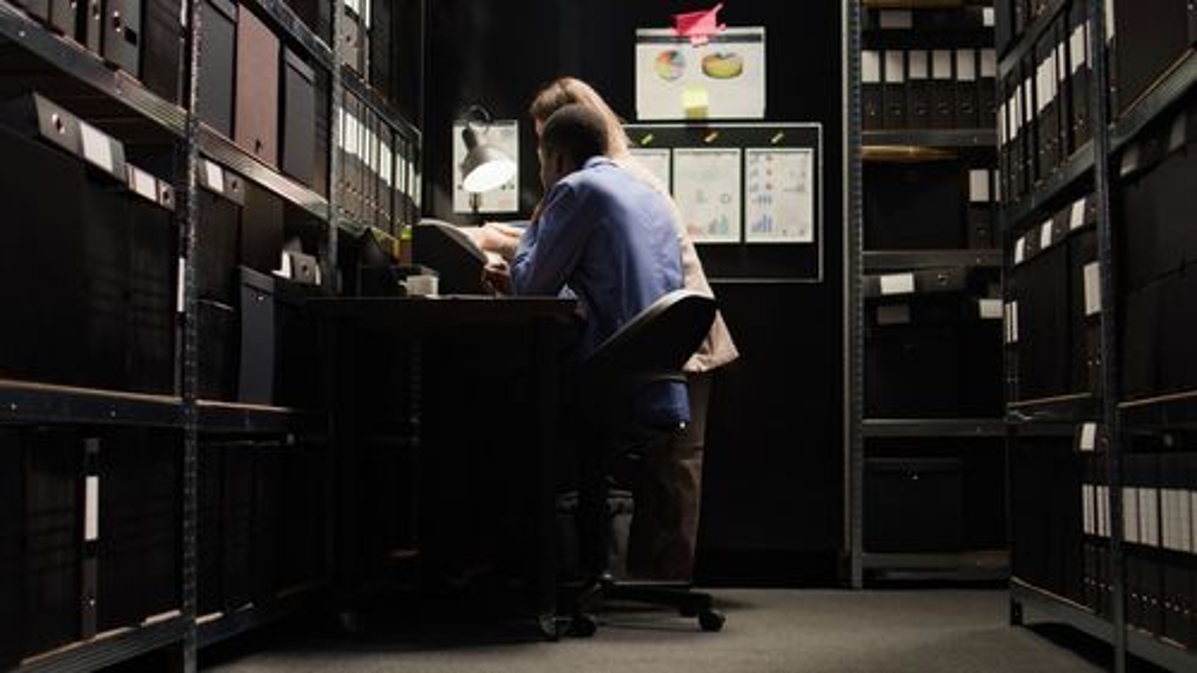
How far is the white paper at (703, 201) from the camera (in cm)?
458.2
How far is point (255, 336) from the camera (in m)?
2.855
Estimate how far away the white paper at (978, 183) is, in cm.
439.1
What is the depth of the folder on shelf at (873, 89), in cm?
438.3
